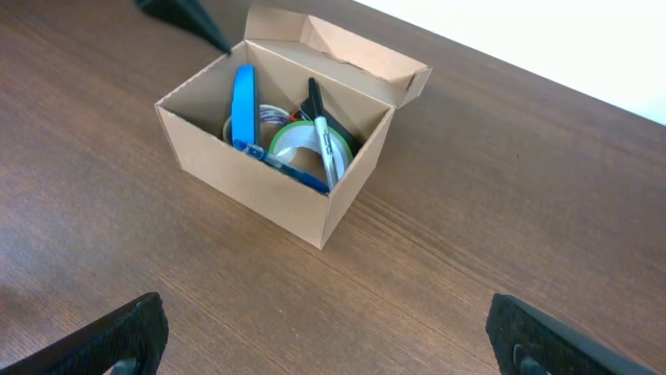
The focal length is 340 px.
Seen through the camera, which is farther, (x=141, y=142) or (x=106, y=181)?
(x=141, y=142)

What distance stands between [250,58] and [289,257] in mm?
236

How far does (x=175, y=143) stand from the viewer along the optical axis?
358 millimetres

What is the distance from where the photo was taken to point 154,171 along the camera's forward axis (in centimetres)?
39.4

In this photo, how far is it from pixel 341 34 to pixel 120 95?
1.030ft

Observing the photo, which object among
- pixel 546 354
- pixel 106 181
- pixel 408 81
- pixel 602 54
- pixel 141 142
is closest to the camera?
pixel 546 354

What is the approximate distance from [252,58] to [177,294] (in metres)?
0.27

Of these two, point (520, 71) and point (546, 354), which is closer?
point (546, 354)

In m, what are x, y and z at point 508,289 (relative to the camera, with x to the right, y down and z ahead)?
(0.188, 0.109, 0.354)

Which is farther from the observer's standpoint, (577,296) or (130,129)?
(130,129)

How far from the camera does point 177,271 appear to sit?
332mm

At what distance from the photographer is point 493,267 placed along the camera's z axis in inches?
14.43

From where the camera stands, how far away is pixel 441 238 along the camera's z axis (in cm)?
38.1

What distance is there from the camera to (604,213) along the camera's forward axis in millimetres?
422

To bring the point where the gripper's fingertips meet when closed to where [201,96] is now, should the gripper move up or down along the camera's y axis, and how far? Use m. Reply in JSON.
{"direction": "up", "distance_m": 0.130}

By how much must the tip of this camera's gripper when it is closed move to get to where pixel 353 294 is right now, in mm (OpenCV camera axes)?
(23, 73, 241)

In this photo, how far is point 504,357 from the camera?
0.09 m

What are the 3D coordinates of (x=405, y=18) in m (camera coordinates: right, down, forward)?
(0.141, -0.315, 0.630)

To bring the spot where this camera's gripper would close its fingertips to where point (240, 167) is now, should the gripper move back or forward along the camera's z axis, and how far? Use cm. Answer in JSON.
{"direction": "forward", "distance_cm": 22.2}

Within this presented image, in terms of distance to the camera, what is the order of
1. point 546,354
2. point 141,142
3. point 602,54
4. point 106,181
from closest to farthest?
1. point 546,354
2. point 106,181
3. point 141,142
4. point 602,54

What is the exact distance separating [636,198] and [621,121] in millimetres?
158

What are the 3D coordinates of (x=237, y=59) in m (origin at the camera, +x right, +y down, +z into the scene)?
(-0.105, -0.144, 0.383)

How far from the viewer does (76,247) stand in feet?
1.10

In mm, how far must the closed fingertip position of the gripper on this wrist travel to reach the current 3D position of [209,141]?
255

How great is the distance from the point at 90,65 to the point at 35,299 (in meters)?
0.34

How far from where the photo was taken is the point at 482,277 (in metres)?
0.36

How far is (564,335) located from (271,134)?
0.40 m
